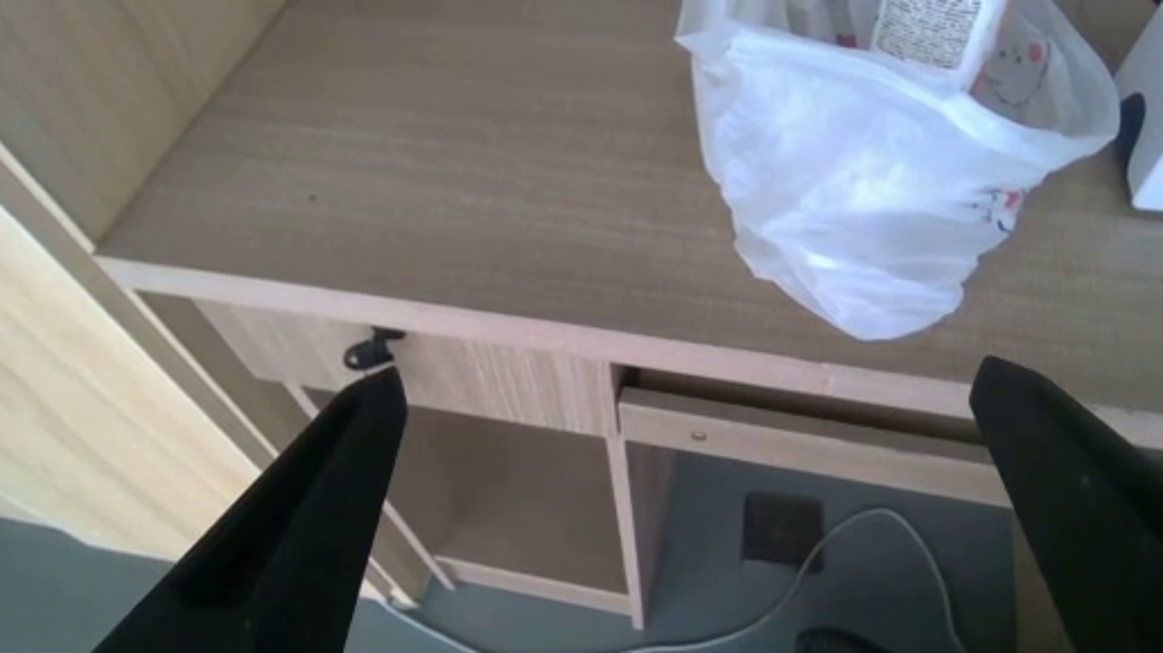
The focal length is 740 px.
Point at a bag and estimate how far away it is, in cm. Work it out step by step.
Position in the image: (875, 166)
Endpoints: (707, 169), (1057, 169)
Size in the image = 1057 - 707 = 350 px
True size: about 16.7 cm
Depth = focal length * true size / size in the image = 740 * 16.7 / 350 = 35.3 cm
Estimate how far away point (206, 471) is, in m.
0.697
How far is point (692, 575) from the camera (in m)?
1.071
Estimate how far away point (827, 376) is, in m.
0.398
